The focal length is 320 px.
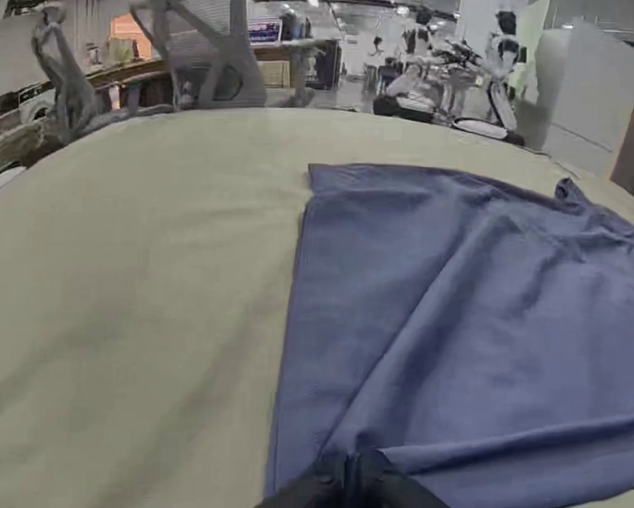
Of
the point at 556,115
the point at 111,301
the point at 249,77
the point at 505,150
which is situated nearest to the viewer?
the point at 111,301

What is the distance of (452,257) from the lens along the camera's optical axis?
248 millimetres

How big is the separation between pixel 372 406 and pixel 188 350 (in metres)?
0.103

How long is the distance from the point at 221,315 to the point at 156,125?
87.3 centimetres

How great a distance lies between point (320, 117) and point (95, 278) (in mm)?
761

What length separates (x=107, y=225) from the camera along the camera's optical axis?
29.0 cm

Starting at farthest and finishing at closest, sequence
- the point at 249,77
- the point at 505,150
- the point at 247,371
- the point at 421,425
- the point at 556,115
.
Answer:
the point at 556,115 → the point at 249,77 → the point at 505,150 → the point at 247,371 → the point at 421,425

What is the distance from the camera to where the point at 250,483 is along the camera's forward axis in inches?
4.17

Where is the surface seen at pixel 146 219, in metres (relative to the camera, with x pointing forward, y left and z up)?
(0.297, 0.173, 0.042)

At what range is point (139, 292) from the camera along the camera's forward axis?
0.663 feet

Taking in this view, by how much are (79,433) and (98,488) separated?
33 millimetres

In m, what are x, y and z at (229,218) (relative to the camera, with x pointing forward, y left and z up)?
(0.295, 0.083, 0.035)

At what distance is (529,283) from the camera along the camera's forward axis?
0.233 m

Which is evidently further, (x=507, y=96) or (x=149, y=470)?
(x=507, y=96)

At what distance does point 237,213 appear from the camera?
0.304m

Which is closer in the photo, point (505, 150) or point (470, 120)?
point (505, 150)

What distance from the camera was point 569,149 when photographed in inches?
97.45

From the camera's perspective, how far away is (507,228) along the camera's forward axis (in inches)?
12.21

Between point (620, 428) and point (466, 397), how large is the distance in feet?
0.350

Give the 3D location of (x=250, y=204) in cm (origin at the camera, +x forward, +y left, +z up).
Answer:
(32.0, 6.8, 5.1)

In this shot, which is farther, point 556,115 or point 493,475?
point 556,115

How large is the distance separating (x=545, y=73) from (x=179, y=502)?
4.071m

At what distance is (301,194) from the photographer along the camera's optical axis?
34.8 cm
